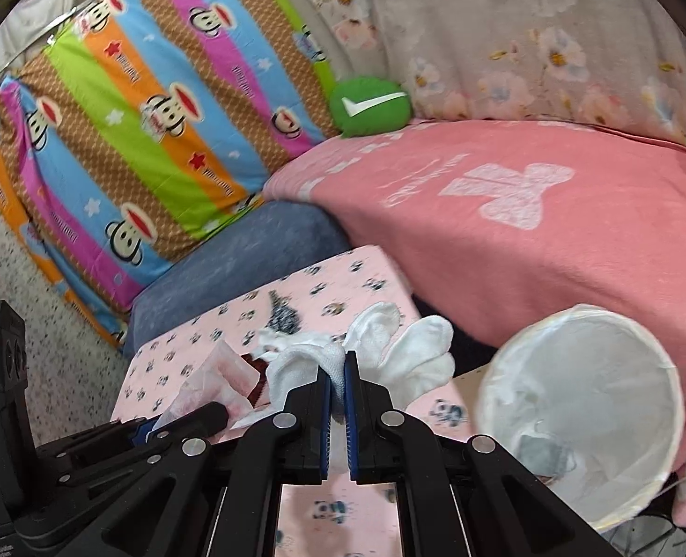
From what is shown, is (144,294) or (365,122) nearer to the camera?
(144,294)

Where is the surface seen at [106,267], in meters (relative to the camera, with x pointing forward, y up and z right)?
(0.767, 0.054, -0.820)

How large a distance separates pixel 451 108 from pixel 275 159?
73.2 cm

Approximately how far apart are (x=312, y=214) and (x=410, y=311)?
54.2 cm

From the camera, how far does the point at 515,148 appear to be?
0.577 metres

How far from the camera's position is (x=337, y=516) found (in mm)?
207

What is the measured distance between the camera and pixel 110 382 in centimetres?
69.1

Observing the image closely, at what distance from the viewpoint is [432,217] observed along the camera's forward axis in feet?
1.560

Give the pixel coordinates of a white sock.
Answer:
(379, 347)

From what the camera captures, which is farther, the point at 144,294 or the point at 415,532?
the point at 144,294

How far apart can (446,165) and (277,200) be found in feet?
2.146

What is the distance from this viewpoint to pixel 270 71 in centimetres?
90.7

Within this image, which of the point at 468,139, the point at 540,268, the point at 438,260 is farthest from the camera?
the point at 468,139

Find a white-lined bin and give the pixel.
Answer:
(585,410)

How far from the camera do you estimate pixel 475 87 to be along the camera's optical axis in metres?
0.786

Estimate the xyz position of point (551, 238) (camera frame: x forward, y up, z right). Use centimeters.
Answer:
(32.4, 6.0, 28.8)

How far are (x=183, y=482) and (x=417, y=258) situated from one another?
55.4 centimetres

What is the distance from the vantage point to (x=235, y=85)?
84.6 centimetres

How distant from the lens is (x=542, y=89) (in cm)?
59.1
